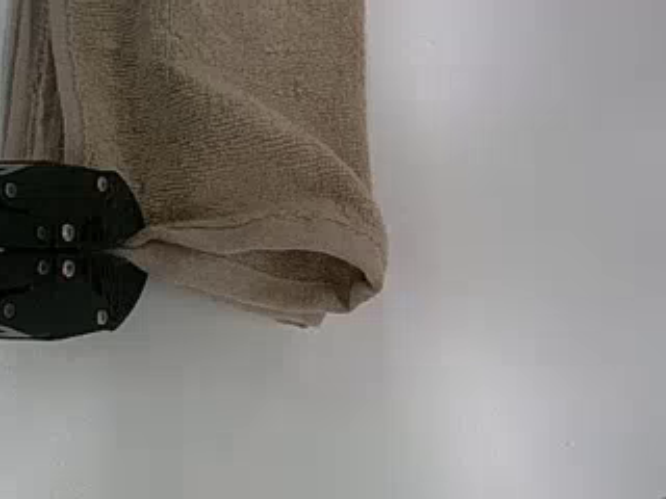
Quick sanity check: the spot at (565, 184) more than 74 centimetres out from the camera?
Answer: no
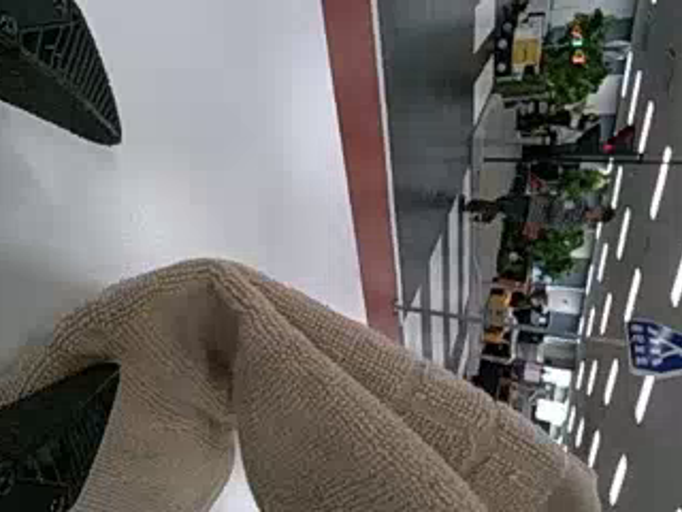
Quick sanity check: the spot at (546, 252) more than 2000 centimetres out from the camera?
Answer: no
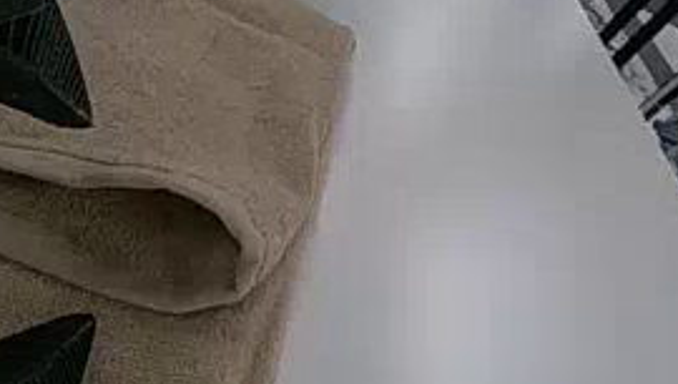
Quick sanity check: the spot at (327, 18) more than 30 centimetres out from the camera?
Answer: yes
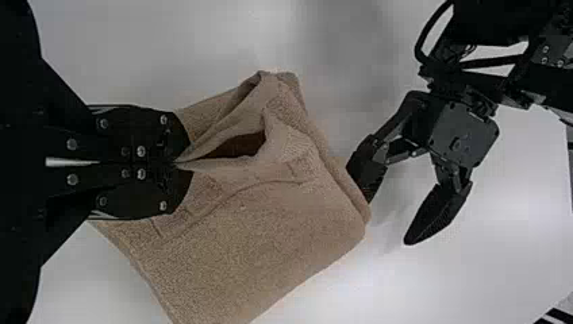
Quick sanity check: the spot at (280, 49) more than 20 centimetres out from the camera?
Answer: yes
